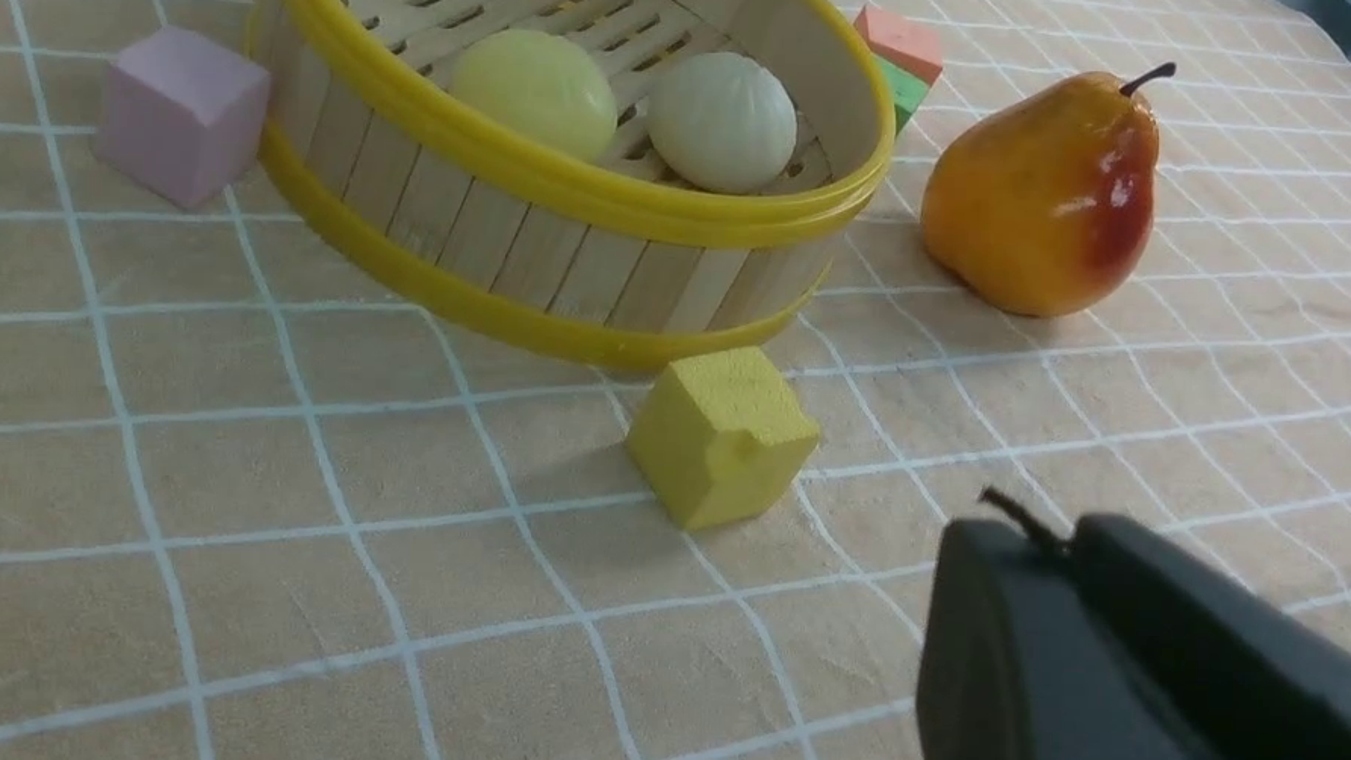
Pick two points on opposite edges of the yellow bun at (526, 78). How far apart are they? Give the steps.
Real span: about 5.3 cm
Endpoints: (469, 47), (616, 128)
Apparent span = sqrt((616 - 469)^2 + (128 - 47)^2) = 168 px
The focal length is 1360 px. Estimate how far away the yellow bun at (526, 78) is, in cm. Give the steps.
Distance = focal length * real span / apparent span = 1360 * 5.3 / 168 = 42.9 cm
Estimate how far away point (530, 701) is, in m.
0.317
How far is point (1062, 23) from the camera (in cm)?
79.3
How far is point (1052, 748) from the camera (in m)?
0.085
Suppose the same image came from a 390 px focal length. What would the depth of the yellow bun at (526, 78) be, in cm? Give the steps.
Distance = focal length * real span / apparent span = 390 * 5.3 / 168 = 12.3 cm
